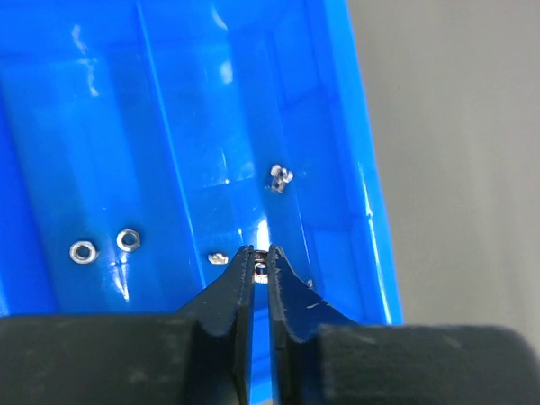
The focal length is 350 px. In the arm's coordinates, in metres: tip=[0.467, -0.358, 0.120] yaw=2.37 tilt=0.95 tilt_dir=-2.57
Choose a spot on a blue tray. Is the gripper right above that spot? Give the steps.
Blue tray: pixel (142, 112)
Spot straight below the gripper: (222, 244)
Gap right in the image ~ -0.051 m
Gap up in the image ~ 0.081 m
Image right, in the arm's axes = (cos(yaw), sin(yaw)) = (cos(2.37), sin(2.37)) = (-0.717, 0.697)
Image up, in the arm's axes = (-sin(yaw), cos(yaw)) = (-0.697, -0.717)
Move = gap right * image right + gap up * image up = -0.051 * (-0.717, 0.697) + 0.081 * (-0.697, -0.717) = (-0.020, -0.094) m
Target = tip + move = (0.467, -0.358) + (-0.020, -0.094) = (0.447, -0.452) m
Distance to move = sqrt((-0.020)**2 + (-0.094)**2) = 0.096 m
Lined up (within 0.02 m)? 0.096 >= 0.02, so no
